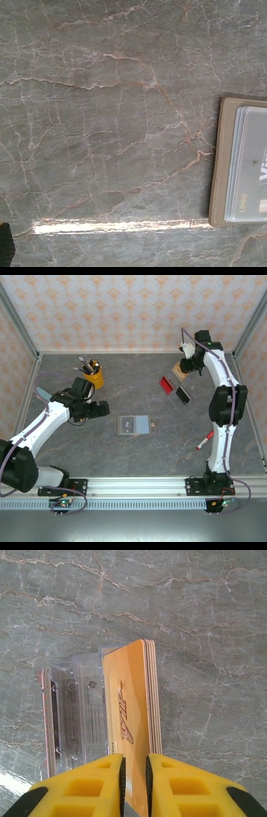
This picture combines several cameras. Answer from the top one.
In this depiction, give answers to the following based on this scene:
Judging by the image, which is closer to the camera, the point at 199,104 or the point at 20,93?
the point at 20,93

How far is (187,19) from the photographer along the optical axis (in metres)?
0.20

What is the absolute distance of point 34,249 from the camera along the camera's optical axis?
0.20 m

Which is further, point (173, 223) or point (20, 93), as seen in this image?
point (173, 223)

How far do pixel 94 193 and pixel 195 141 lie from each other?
86 mm

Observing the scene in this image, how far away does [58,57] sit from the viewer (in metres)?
0.19

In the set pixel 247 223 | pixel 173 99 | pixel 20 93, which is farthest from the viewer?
pixel 247 223

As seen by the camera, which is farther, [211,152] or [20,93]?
[211,152]

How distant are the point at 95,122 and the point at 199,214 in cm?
11.4

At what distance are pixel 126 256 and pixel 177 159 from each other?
0.284ft

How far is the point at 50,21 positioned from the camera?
18.2 centimetres

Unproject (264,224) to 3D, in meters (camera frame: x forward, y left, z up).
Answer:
(0.246, -0.117, -0.082)

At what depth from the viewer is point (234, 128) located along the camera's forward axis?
21.6cm

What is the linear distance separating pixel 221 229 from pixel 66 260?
0.422 feet

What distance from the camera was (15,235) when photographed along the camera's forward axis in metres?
0.20

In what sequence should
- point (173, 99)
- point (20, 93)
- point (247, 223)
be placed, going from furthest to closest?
point (247, 223)
point (173, 99)
point (20, 93)

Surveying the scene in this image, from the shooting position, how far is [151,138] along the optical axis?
21.0 cm

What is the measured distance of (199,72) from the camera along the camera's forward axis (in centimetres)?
21.0

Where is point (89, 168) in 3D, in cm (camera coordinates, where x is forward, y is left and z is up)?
(20.3, 3.1, -2.5)

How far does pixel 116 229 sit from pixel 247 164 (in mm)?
115

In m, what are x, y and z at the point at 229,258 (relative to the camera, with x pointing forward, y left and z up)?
(0.242, -0.084, -0.110)

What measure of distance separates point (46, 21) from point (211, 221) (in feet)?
0.62

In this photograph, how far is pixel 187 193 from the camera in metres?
0.22
